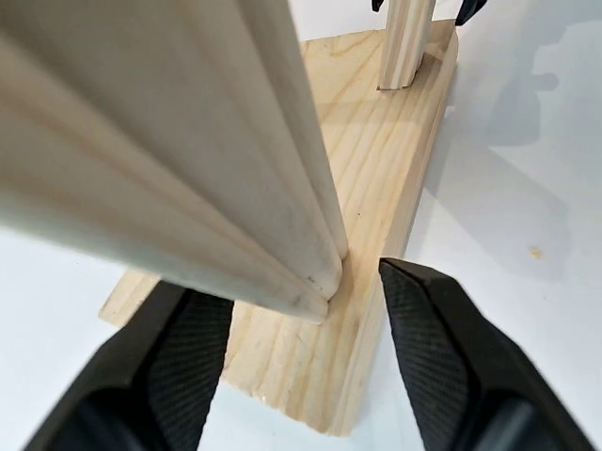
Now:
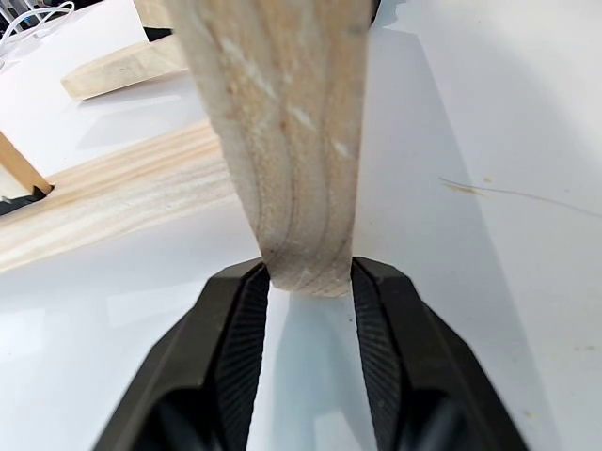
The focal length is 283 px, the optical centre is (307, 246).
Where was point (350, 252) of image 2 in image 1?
moved
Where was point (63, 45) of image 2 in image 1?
out of view
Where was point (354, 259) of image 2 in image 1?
on the gripper
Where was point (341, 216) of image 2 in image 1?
moved
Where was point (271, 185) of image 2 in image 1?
moved
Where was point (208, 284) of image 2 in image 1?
on the gripper
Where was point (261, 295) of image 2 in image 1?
on the gripper
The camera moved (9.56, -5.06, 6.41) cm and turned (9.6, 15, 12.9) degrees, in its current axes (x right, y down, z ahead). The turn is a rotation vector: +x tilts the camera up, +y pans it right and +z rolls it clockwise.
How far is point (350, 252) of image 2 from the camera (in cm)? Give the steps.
In image 1: it moved, so can't triangulate
Depth ≈ 8.6 cm
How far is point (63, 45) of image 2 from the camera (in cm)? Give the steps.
In image 1: out of view, so can't triangulate
Depth ≈ 42.1 cm
